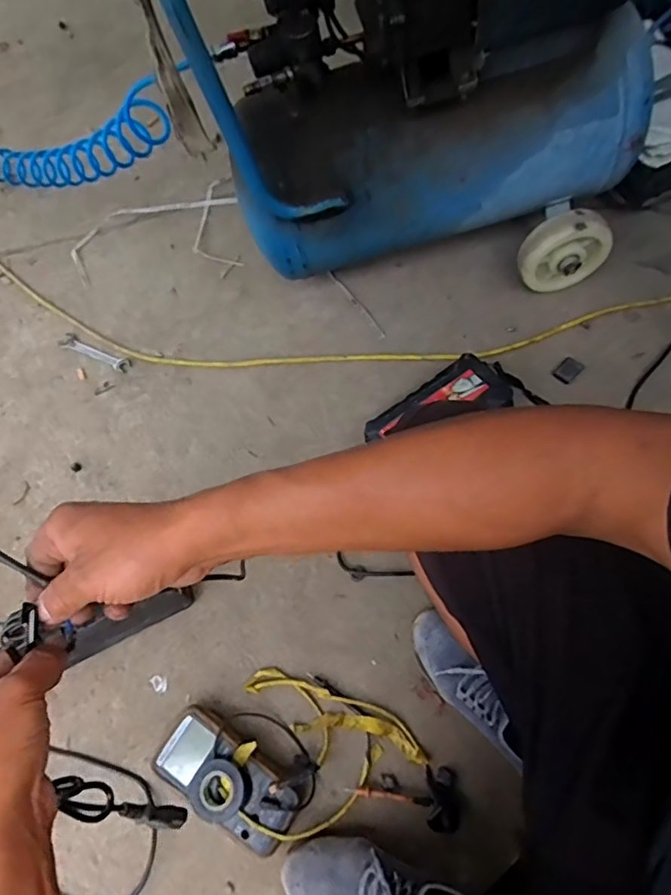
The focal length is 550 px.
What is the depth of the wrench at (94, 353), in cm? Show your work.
Edge pixels: (63, 339), (129, 367)
Physical size across the view: about 12.4 cm
Size in the image = sqrt((129 - 63)^2 + (367 - 339)^2) = 72 px
Depth = focal length * physical size / size in the image = 550 * 12.4 / 72 = 94.7 cm
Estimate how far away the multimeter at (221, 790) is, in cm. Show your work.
Edge pixels: (166, 739), (293, 822)
Physical size across the view: about 18.3 cm
Size in the image = sqrt((293 - 166)^2 + (822 - 739)^2) = 152 px
Depth = focal length * physical size / size in the image = 550 * 18.3 / 152 = 66.2 cm
